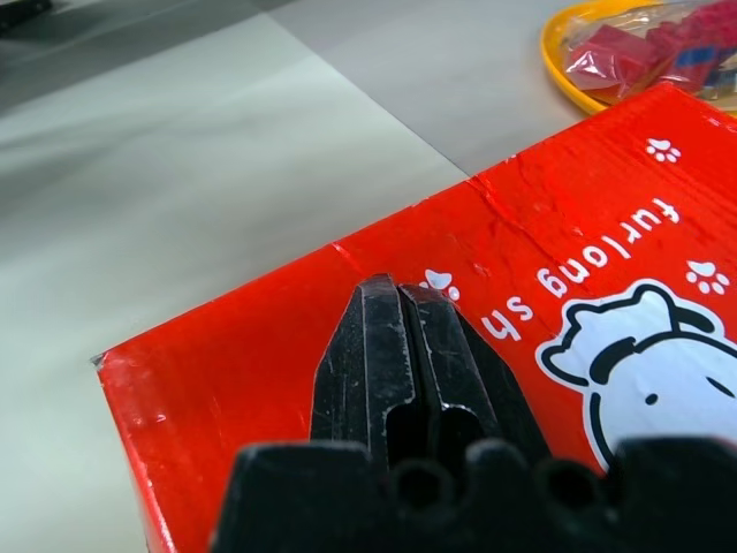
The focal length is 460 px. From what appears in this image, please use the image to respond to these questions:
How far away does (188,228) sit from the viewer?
23.1 centimetres

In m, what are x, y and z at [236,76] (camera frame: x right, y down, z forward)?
(-0.089, -0.140, 0.318)

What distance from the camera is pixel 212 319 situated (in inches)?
4.64

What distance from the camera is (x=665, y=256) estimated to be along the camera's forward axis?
0.446ft

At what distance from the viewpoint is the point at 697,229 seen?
0.467 feet

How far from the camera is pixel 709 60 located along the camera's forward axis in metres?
0.29

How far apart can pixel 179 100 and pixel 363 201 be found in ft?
0.50

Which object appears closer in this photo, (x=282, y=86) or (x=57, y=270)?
(x=57, y=270)

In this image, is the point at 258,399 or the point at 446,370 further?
the point at 258,399

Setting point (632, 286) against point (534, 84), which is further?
point (534, 84)

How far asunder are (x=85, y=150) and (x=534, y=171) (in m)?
0.25

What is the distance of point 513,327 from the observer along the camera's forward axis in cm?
12.1

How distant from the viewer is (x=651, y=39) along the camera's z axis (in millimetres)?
296

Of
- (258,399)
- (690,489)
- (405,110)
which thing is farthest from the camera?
(405,110)

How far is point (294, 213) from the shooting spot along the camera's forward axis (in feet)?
0.79

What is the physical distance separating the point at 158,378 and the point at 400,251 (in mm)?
72

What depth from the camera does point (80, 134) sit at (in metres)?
0.28

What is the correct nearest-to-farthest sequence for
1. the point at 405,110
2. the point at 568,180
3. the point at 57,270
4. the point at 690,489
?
the point at 690,489 < the point at 568,180 < the point at 57,270 < the point at 405,110

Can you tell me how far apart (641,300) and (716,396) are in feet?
0.10

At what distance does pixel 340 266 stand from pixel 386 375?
0.06 m

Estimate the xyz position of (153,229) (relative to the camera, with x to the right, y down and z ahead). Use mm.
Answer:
(-106, -23, 230)

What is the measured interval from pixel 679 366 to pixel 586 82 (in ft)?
0.80

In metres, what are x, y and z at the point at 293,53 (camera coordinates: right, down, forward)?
(-0.052, -0.166, 0.338)
